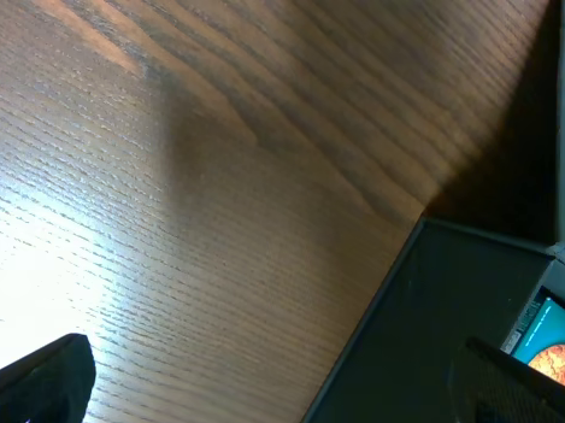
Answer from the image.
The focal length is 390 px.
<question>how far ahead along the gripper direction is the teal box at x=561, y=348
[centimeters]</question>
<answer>9.2 cm</answer>
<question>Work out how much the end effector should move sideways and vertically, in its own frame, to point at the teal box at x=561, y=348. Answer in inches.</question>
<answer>right: 6.5 in / down: 3.5 in</answer>
